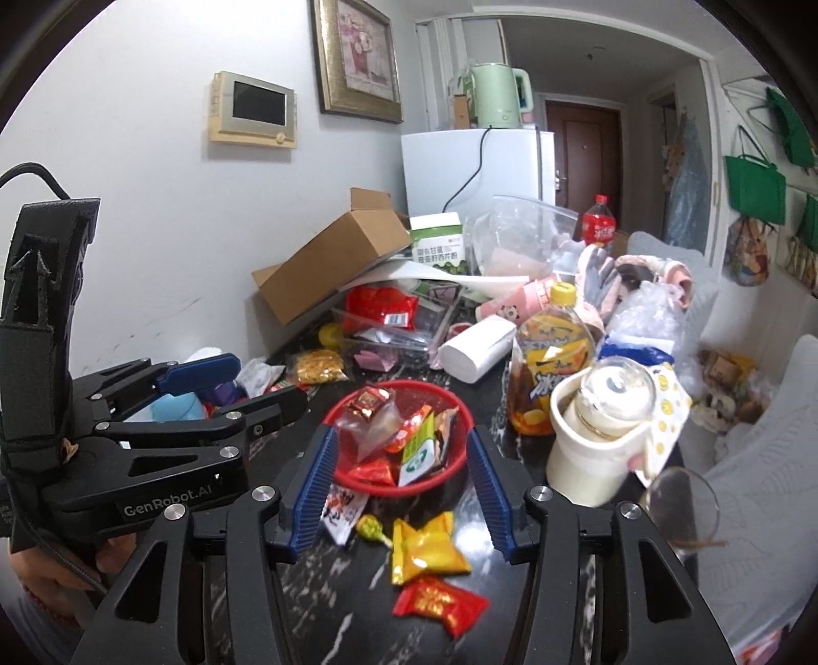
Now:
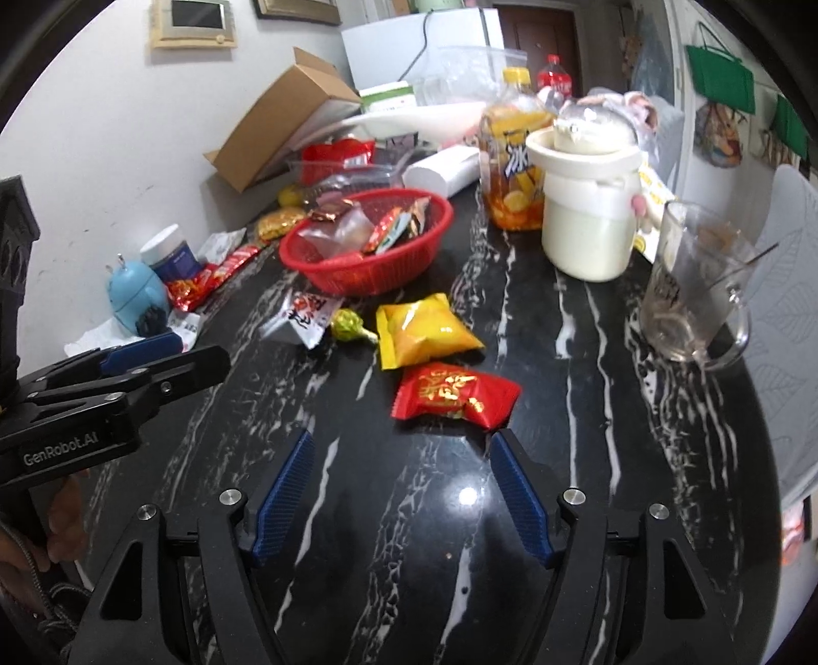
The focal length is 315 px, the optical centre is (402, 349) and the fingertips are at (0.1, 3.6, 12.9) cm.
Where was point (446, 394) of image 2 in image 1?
[434, 608]
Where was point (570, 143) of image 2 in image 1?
[588, 414]
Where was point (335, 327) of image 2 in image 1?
[360, 529]
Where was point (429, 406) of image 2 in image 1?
[420, 613]
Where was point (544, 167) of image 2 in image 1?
[558, 435]
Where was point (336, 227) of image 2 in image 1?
[370, 424]
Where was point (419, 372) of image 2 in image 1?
[418, 584]
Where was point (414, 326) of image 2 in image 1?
[421, 554]
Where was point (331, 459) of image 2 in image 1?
[345, 626]
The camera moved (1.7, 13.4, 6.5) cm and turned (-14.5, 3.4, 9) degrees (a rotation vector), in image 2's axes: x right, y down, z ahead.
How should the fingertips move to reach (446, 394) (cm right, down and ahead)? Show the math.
Same point in image 1: (434, 608)
Lens distortion: too large to triangulate
Estimated depth ≈ 19.1 cm
Right of the camera = (x - centre x) × depth / focal length = (446 - 402) × 19.1 / 315 = 2.7 cm
Down from the camera = (y - centre y) × depth / focal length = (394 - 349) × 19.1 / 315 = 2.7 cm
Offset = (right, down, depth) - fingertips = (2.7, 2.7, 19.1) - (0.1, 3.6, 12.9) = (2.6, -0.9, 6.2) cm
Between the fingers? no
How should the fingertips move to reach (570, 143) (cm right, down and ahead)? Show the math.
Same point in image 1: (588, 414)
Lens distortion: too large to triangulate
Estimated depth ≈ 18.2 cm
Right of the camera ≈ 13.2 cm
Down from the camera ≈ -16.1 cm
Offset = (right, down, depth) - fingertips = (13.2, -16.1, 18.2) - (0.1, 3.6, 12.9) = (13.1, -19.7, 5.3) cm
Between the fingers? no
